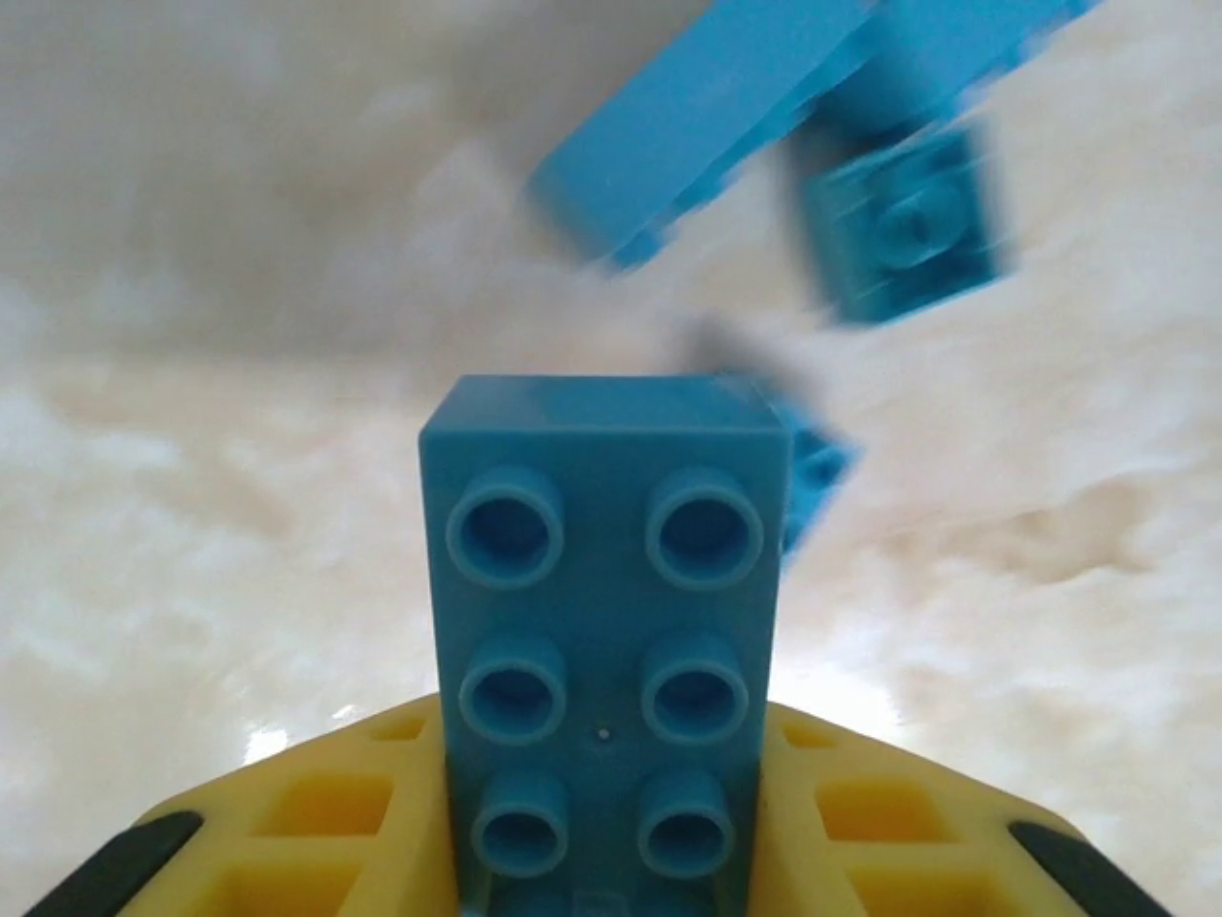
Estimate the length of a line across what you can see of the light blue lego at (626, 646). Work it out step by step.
Actual span ≈ 3.0 cm
Edge pixels: (438, 646), (770, 646)
Span in pixels = 770 − 438 = 332 px
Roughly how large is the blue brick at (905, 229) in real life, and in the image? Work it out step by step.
Actual span ≈ 3.2 cm
Edge pixels: (877, 151), (932, 304)
Span in pixels = √((932 − 877)² + (304 − 151)²) = 163 px
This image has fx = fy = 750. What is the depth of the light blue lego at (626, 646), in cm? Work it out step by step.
Depth = focal length × actual span ÷ span in pixels = 750 × 3.0 ÷ 332 = 6.8 cm
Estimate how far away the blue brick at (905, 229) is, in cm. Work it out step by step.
Depth = focal length × actual span ÷ span in pixels = 750 × 3.2 ÷ 163 = 14.7 cm
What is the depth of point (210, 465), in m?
0.151
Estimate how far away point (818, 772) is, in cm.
7.2
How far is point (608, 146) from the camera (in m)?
0.123
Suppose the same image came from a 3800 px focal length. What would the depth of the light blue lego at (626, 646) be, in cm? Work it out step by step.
Depth = focal length × actual span ÷ span in pixels = 3800 × 3.0 ÷ 332 = 34.3 cm
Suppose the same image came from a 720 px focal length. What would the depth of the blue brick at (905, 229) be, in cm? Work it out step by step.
Depth = focal length × actual span ÷ span in pixels = 720 × 3.2 ÷ 163 = 14.1 cm
